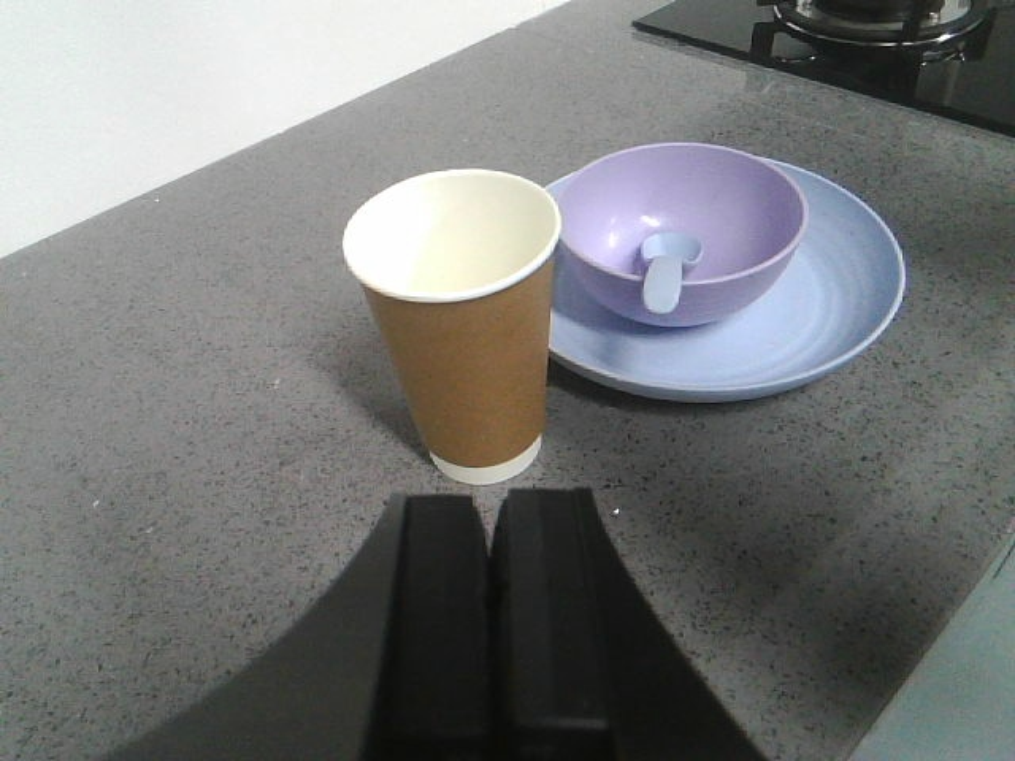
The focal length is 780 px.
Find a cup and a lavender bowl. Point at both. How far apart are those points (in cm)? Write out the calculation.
Cup: at (449, 249), depth ≈ 36.2 cm
Lavender bowl: at (717, 194), depth ≈ 47.7 cm
Gap in the image plane ≈ 16.4 cm
Depth gap = 47.7 − 36.2 = 11.5 cm
Total distance = √(gap in the image plane² + depth gap²) = √(16.4² + 11.5²) = 20.0 cm
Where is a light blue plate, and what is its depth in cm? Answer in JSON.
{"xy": [836, 297], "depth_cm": 43.8}
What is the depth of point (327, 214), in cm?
57.6
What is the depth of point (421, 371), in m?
0.328
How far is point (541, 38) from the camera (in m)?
0.773
